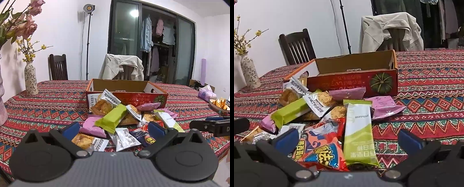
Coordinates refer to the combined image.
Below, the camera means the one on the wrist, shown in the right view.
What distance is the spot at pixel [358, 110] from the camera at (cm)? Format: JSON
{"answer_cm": 27.8}
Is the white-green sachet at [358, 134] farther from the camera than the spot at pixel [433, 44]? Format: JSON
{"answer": false}
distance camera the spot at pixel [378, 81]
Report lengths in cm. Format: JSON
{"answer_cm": 36.4}
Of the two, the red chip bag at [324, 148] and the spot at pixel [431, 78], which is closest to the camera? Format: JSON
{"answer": "red chip bag at [324, 148]"}
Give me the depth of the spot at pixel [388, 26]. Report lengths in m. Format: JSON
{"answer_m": 1.201}
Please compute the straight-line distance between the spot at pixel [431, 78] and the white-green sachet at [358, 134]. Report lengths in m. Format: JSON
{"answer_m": 0.324}
